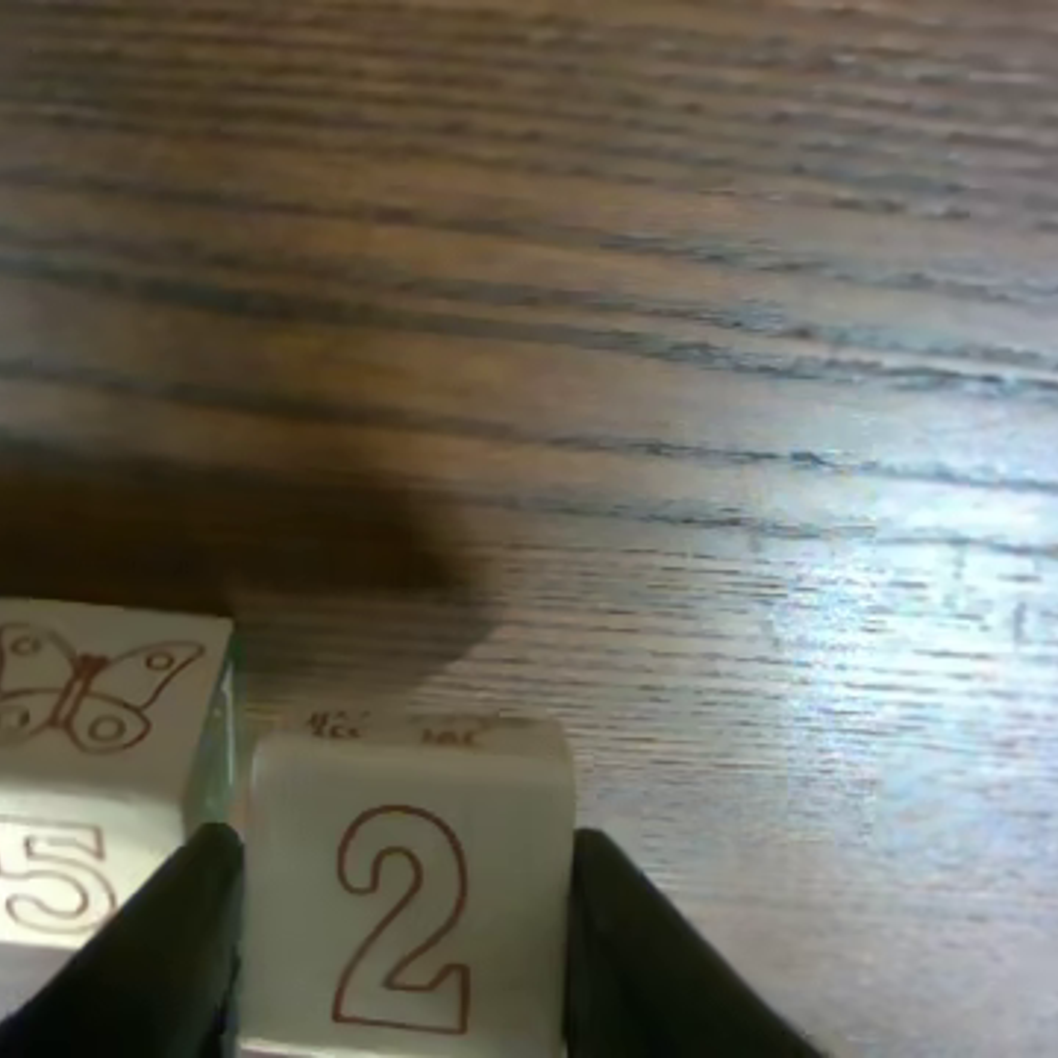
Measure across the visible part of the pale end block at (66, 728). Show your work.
True size ~ 3.9 cm
Edges: (46, 946), (78, 603)
Apparent size = sqrt((78 - 46)**2 + (946 - 603)**2) = 344 px
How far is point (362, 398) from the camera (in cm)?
10.5
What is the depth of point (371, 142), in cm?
9.1
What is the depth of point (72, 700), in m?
0.103
